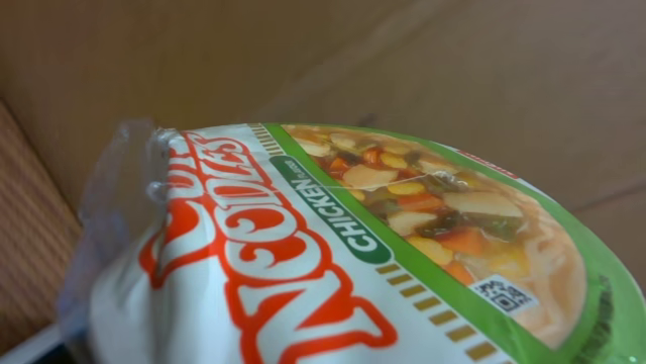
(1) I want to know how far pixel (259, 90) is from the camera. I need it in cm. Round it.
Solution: 21 centimeters
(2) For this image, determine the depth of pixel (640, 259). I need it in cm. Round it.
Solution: 17 centimeters
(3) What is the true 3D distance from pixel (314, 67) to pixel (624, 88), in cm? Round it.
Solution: 16 centimeters
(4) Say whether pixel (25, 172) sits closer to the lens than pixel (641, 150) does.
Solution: no
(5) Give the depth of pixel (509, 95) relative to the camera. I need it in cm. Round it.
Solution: 17 centimeters
